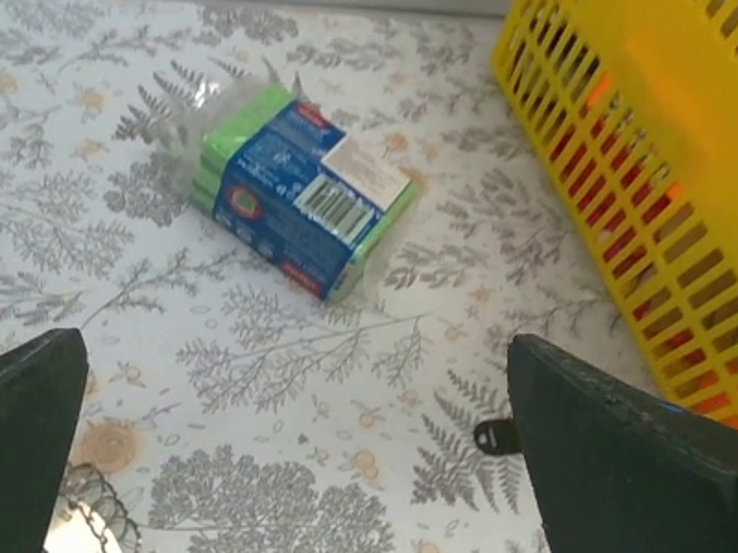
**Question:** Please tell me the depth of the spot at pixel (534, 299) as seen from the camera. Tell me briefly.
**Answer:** 518 mm, roughly.

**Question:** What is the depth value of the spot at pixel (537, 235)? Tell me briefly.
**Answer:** Roughly 552 mm from the viewpoint.

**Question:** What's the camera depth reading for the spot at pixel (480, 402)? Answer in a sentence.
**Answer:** The spot at pixel (480, 402) sits about 460 mm away.

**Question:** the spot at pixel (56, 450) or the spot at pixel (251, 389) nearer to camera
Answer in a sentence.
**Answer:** It looks like the spot at pixel (56, 450) is nearer.

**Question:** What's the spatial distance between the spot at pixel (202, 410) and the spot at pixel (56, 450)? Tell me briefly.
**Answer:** Roughly 272 mm.

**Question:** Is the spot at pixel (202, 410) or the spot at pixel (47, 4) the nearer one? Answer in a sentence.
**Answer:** The spot at pixel (202, 410) is nearer the lens.

